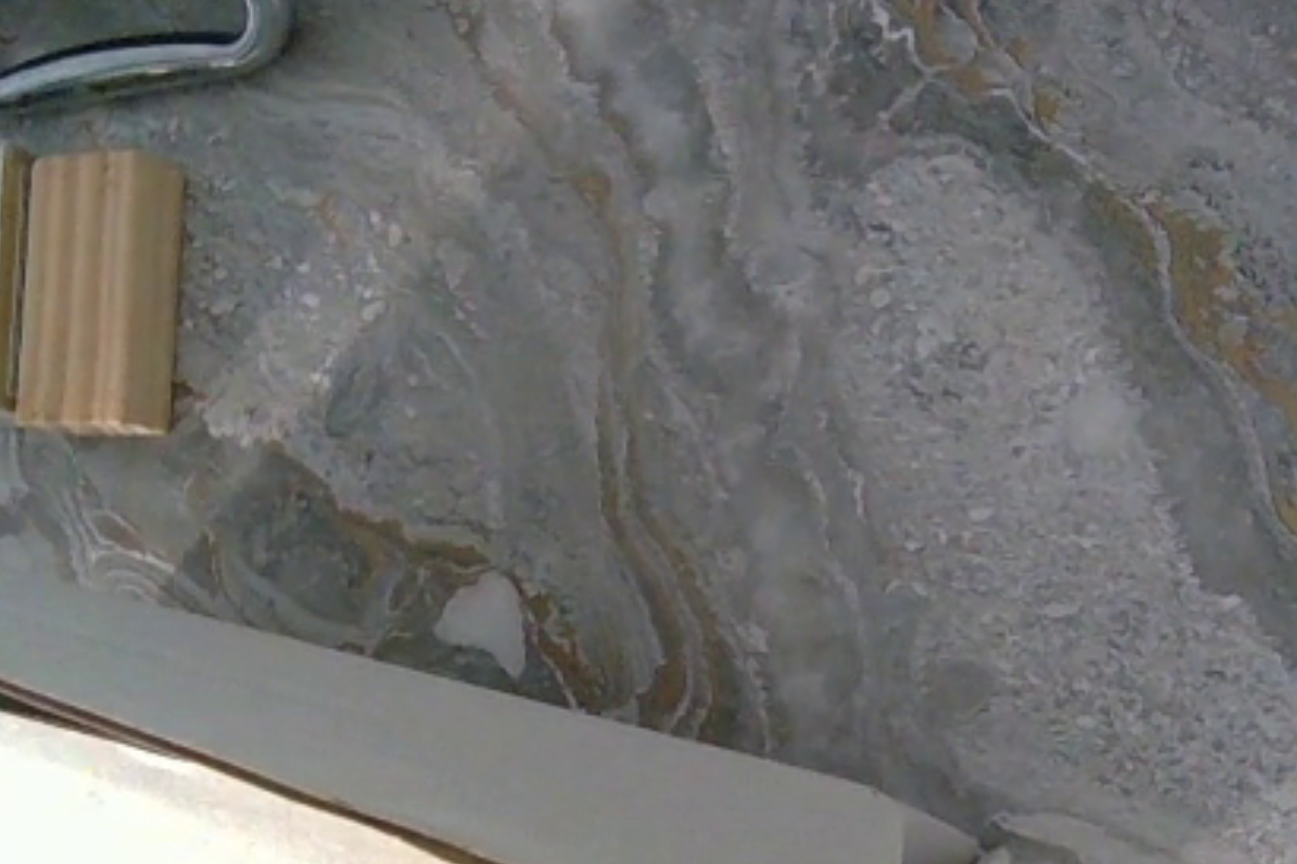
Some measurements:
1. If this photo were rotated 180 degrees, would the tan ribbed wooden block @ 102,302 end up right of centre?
yes
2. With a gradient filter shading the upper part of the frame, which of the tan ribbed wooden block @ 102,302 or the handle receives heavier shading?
the handle
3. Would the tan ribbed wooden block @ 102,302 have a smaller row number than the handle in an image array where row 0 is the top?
no
